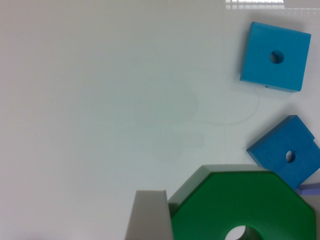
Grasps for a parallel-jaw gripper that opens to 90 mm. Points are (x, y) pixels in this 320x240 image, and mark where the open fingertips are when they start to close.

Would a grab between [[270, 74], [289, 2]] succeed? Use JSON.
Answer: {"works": false, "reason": "finger_hits_object"}

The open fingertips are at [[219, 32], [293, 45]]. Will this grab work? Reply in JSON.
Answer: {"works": false, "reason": "finger_hits_object"}

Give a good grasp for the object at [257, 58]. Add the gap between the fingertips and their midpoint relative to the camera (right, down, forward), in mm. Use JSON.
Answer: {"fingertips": [[235, 51], [309, 66]], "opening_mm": 90, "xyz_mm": [133, -72, 367]}

